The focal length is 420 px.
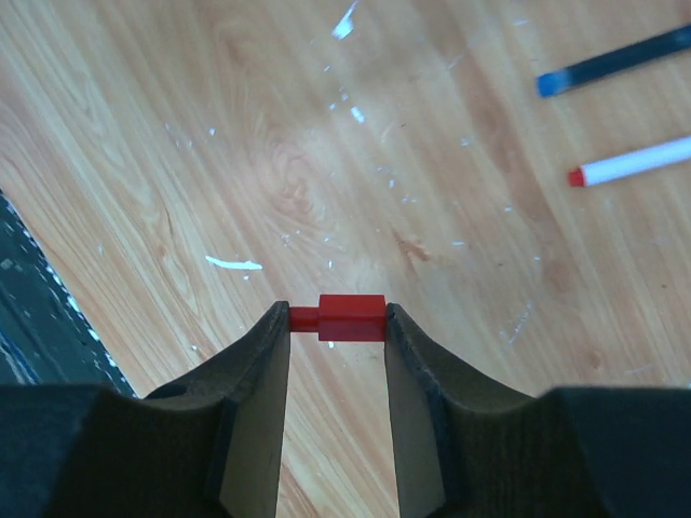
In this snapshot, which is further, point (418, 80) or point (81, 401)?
point (418, 80)

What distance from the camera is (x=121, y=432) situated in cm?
4.0

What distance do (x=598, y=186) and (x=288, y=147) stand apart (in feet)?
0.503

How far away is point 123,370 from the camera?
0.889ft

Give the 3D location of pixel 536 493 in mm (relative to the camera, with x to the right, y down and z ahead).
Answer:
(19, 23, 40)

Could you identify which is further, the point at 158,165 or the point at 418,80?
the point at 158,165

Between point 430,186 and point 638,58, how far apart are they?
10.2 centimetres

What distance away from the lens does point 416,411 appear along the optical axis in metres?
0.082

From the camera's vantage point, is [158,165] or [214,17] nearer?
[214,17]

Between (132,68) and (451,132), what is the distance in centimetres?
17.2

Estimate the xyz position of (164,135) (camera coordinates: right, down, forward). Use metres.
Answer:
(-0.098, -0.067, 0.229)

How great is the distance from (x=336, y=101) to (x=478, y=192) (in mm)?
84

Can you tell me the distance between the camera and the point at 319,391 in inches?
9.85

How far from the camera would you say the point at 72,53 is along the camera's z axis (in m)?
0.227

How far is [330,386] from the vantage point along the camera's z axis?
248mm

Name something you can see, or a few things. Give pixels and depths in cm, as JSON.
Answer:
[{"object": "small red cap", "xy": [353, 317], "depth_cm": 14.2}]

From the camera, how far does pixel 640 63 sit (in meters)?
0.179

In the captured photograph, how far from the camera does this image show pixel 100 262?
255 mm
